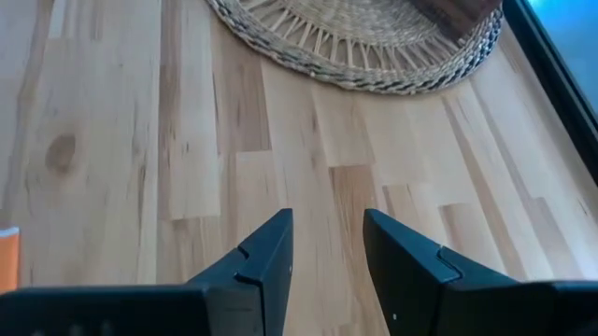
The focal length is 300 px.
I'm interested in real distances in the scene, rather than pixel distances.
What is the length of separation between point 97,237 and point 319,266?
0.498 ft

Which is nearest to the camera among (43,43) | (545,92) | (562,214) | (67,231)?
(67,231)

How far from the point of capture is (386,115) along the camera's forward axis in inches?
11.22

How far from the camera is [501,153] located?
0.29m

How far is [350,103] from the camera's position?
28.3cm

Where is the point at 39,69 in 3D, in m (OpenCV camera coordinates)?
(-0.210, -0.079, 0.238)

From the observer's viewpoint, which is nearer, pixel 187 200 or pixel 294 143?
pixel 187 200

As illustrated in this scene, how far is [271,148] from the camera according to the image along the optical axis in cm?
24.9

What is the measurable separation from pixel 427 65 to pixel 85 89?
314mm

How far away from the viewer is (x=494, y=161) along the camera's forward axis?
0.29 metres

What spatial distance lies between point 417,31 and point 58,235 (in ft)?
1.22

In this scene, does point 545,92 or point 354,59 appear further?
point 545,92

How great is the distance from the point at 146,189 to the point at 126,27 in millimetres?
157

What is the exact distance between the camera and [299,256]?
22.0 centimetres

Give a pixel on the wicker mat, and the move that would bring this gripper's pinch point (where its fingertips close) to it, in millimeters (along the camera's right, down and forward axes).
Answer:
[355, 42], offset (42, -148, 200)

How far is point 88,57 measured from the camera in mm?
250

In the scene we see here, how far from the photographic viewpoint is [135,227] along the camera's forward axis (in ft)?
0.68

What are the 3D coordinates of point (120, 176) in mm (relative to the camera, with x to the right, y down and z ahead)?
(-133, 5, 218)
